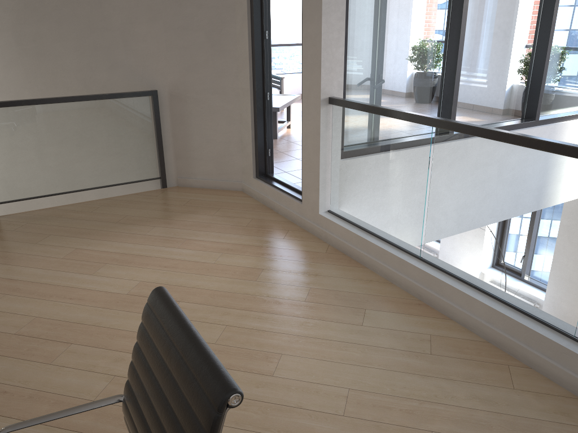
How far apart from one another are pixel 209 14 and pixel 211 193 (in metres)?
1.69

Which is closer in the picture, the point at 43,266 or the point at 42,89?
the point at 43,266

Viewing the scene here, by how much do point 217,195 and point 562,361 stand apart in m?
3.45

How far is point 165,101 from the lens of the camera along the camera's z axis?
5.00 m

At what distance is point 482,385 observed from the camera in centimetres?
237

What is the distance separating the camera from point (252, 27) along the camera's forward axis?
14.3ft

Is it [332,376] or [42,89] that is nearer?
[332,376]

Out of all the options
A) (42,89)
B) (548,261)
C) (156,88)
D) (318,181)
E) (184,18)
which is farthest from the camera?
(42,89)

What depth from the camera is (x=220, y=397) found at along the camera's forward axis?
2.96 ft

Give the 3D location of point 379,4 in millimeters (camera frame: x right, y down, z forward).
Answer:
(690, -1624, 3836)

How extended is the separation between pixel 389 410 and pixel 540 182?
1272 millimetres

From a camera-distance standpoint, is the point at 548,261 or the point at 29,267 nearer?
the point at 548,261

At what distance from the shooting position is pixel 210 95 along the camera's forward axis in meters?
4.86

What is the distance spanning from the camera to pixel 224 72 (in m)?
4.75

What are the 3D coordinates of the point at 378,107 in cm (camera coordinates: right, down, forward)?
(57, -70, 322)

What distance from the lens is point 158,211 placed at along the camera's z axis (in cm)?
460

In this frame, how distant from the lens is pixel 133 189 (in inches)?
215

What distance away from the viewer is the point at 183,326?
1096mm

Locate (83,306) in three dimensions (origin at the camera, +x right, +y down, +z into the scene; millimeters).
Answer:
(-1255, 551, 3061)

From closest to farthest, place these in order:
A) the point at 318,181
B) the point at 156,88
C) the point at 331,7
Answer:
1. the point at 331,7
2. the point at 318,181
3. the point at 156,88

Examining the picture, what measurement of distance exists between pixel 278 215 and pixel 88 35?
2644 millimetres

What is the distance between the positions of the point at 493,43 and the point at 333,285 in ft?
9.55

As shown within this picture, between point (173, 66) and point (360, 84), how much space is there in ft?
6.37
